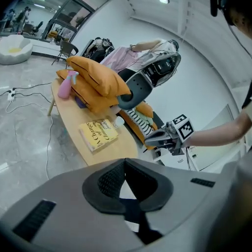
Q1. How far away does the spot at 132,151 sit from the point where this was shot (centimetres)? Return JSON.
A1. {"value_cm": 58.2}

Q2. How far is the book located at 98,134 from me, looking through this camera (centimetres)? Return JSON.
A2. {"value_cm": 41.9}

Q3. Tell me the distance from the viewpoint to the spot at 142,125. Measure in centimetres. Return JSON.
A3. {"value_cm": 142.3}

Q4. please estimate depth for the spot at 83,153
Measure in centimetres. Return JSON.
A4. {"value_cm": 32.0}

